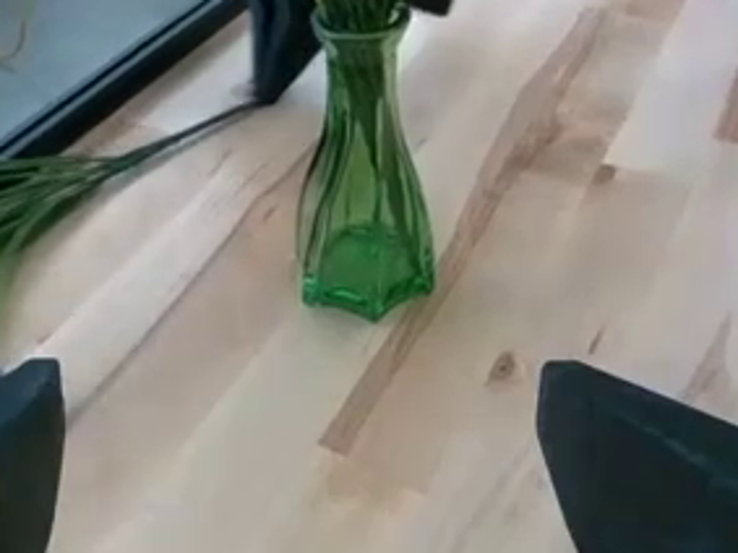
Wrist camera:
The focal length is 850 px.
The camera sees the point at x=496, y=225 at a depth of 420 millimeters.
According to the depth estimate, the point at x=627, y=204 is 431 millimeters from the camera.
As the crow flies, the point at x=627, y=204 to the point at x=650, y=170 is 32 millimeters.
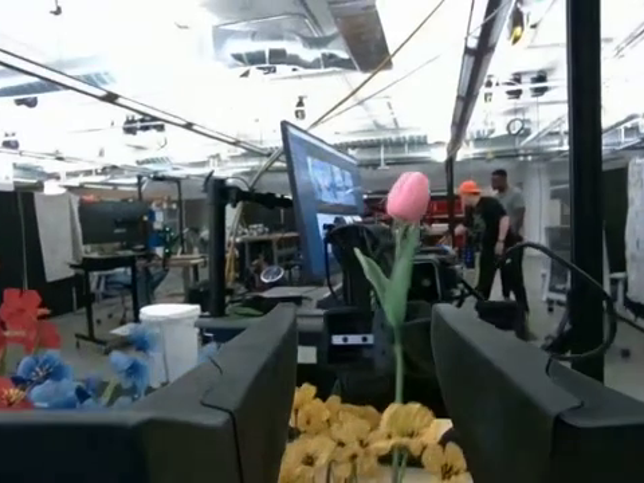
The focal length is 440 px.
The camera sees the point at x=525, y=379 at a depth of 67 millimeters.
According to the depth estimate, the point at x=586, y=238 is 631 millimeters from the camera.
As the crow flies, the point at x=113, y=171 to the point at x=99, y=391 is 5405 millimeters.
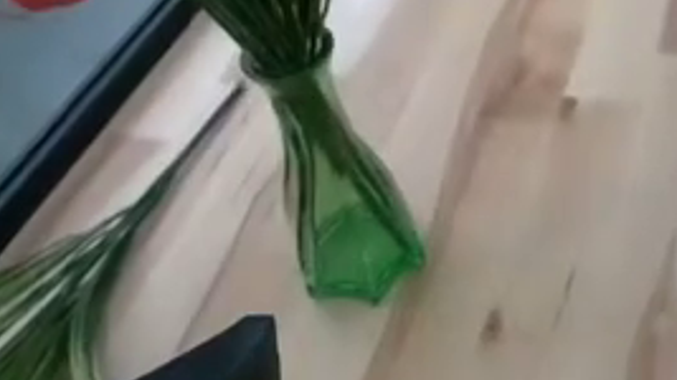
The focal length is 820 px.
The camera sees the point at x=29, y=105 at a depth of 2162 millimeters.
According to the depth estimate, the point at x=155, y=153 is 503 millimeters from the camera.
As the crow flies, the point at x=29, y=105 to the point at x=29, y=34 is 336 millimeters.
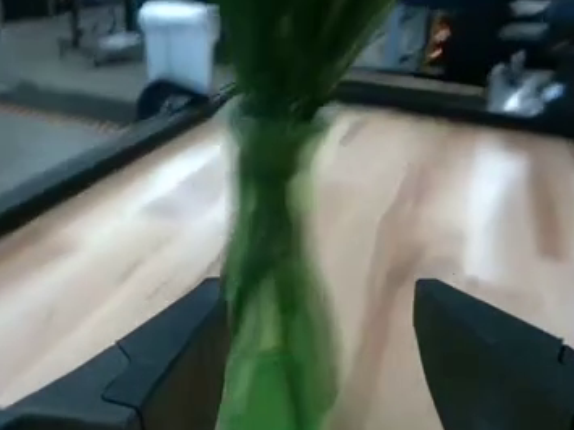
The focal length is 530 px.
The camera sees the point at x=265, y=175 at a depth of 156 millimeters.
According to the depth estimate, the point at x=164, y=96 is 547 millimeters from the camera.
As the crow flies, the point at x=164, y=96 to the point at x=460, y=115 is 330 millimeters.
